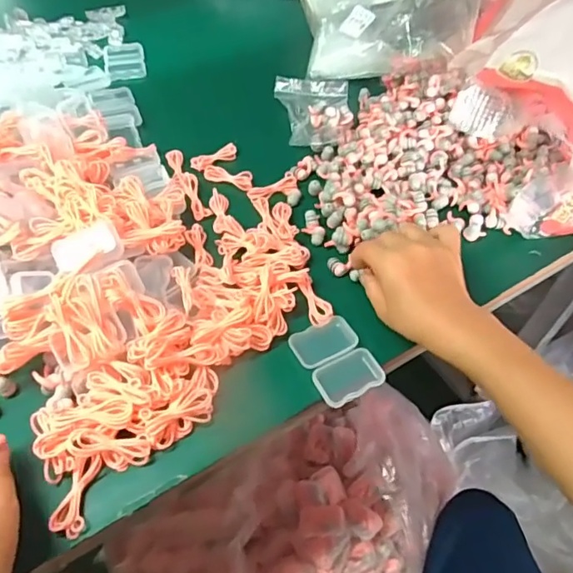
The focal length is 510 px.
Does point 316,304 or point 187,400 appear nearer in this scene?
point 187,400

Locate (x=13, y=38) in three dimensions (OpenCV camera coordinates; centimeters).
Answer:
(-38.5, -35.0, 72.2)

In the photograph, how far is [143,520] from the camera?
2.255 ft

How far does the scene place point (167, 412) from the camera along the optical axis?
0.39 metres

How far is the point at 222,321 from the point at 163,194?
16.6cm

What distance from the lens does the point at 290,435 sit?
74.9cm

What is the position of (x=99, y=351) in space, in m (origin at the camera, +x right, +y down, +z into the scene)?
(-0.145, 0.051, 0.395)

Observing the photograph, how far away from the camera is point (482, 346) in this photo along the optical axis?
1.257 feet

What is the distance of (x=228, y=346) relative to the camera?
1.413ft

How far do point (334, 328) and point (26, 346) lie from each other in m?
0.25

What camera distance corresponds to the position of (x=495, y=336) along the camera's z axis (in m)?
0.39

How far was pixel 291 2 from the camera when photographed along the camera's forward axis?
876 mm

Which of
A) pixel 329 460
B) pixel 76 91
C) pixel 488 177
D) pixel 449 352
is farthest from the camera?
pixel 329 460

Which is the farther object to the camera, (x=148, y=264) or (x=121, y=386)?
(x=148, y=264)

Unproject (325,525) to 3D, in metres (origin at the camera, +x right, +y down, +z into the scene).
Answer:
(0.048, 0.295, 0.629)

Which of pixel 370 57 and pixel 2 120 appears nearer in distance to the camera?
pixel 2 120

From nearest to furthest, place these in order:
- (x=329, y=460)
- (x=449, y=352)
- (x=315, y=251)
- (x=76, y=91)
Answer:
1. (x=449, y=352)
2. (x=315, y=251)
3. (x=76, y=91)
4. (x=329, y=460)

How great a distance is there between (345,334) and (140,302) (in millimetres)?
179

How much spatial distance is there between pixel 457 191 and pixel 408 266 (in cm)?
20.2

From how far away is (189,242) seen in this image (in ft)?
1.69

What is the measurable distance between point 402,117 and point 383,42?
127 mm

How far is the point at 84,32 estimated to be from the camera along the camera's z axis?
0.77m

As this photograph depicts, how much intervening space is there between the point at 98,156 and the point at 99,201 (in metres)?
0.12
